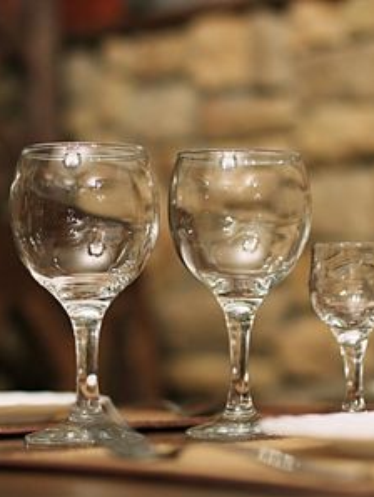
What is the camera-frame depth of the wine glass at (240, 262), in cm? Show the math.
Edges: (240, 149), (240, 439)
Physical size across the line of sight ≈ 17.2 cm
Size in pixels = 439 - 149 = 290 px
Focal length ≈ 2300 px
Depth = focal length * physical size / size in pixels = 2300 * 17.2 / 290 = 136.4 cm
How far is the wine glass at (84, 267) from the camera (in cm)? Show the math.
Edges: (84, 141), (84, 444)
Physical size across the line of sight ≈ 17.9 cm
Size in pixels = 444 - 141 = 303 px
Depth = focal length * physical size / size in pixels = 2300 * 17.9 / 303 = 135.9 cm
